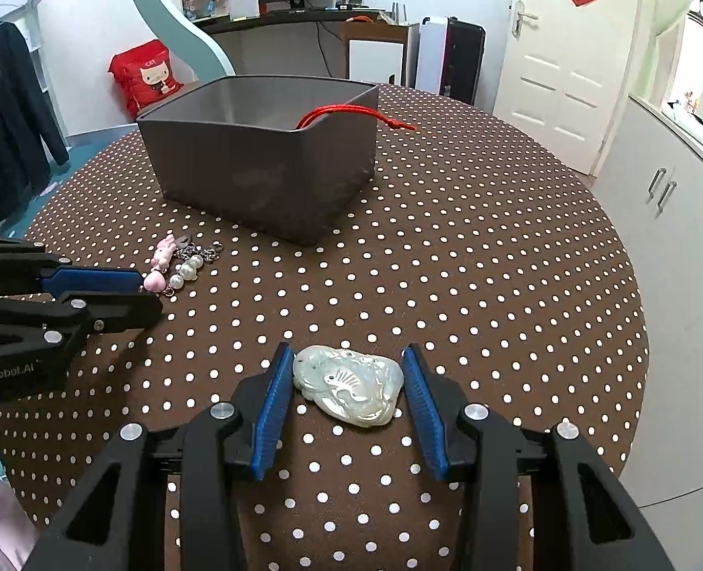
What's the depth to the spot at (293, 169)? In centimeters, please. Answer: ~13.7 cm
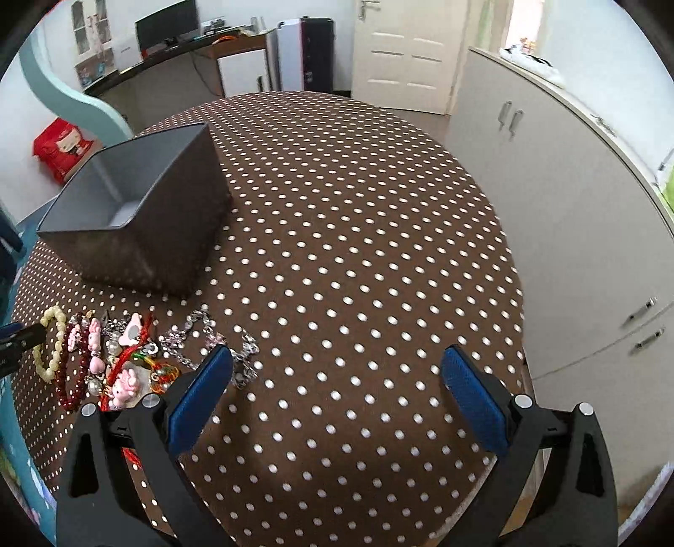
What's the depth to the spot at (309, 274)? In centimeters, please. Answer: ~16.1 cm
